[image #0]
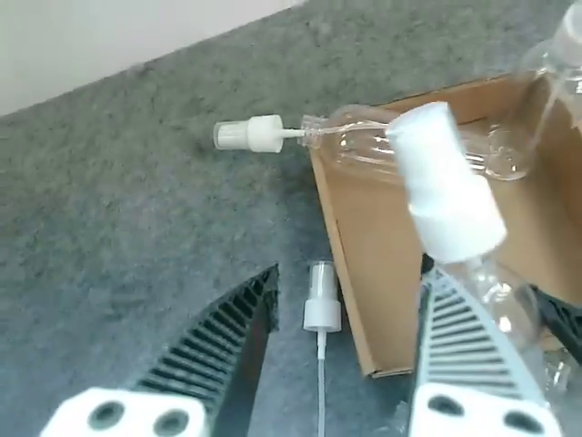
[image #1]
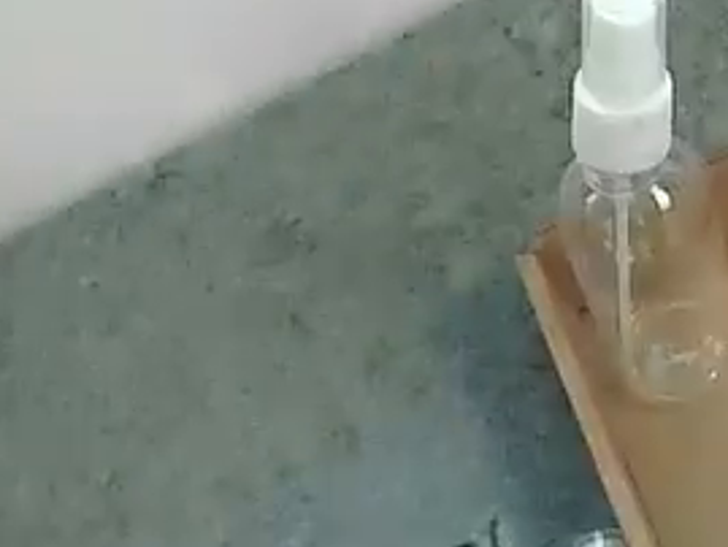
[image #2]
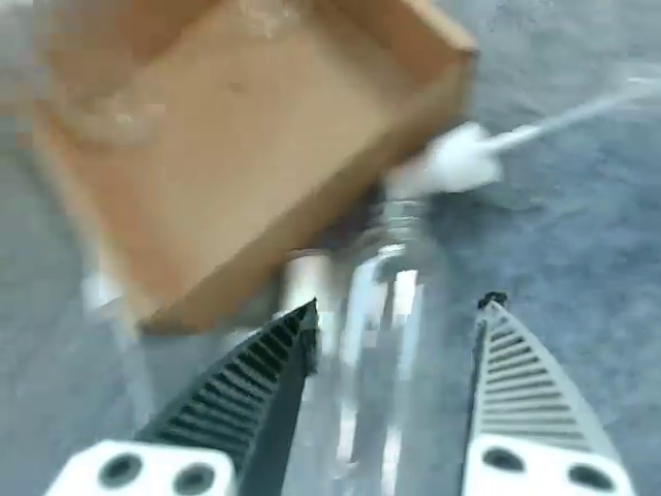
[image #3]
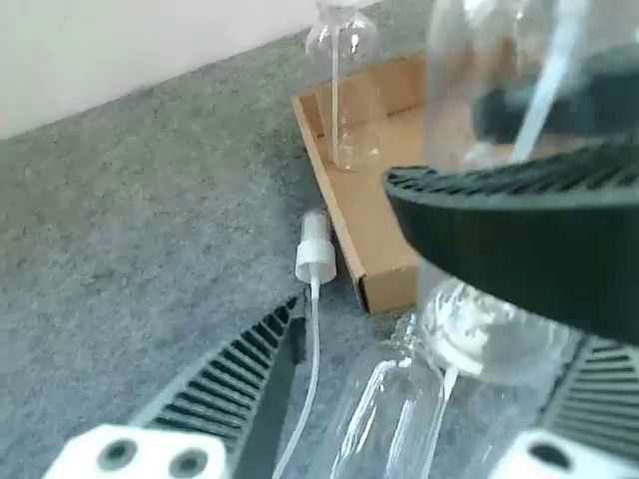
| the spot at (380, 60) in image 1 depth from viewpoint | 47 cm |
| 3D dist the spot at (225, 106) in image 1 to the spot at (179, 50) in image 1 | 3 cm |
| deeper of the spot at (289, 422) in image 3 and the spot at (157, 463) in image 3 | the spot at (289, 422) in image 3 |
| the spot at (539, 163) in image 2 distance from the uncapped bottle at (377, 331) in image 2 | 10 cm |
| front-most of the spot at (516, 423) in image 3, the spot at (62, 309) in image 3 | the spot at (516, 423) in image 3 |
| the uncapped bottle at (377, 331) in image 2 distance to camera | 19 cm |
